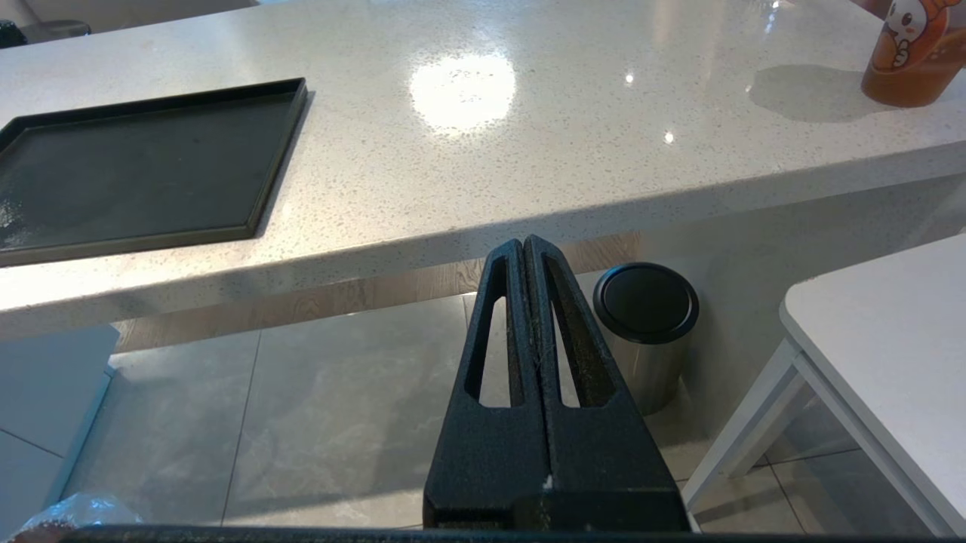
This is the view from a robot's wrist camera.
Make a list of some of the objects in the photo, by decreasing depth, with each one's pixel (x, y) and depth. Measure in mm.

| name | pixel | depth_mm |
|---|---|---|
| white cabinet | [53, 387] | 1099 |
| metal trash can | [646, 311] | 948 |
| black rectangular tray | [200, 167] | 481 |
| white stool | [881, 342] | 420 |
| orange cup | [920, 48] | 394 |

